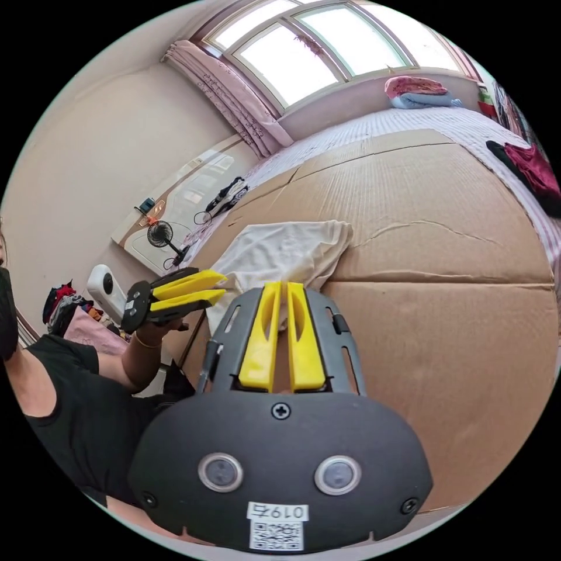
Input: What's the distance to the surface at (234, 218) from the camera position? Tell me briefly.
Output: Roughly 106.5 cm from the viewpoint.
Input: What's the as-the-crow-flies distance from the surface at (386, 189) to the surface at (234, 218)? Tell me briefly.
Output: Roughly 96.6 cm.
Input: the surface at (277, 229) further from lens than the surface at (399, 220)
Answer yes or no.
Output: yes
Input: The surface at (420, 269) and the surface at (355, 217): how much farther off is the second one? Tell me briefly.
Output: Estimated 15.7 cm.
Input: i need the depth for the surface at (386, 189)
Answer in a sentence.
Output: It's 35.5 cm away.
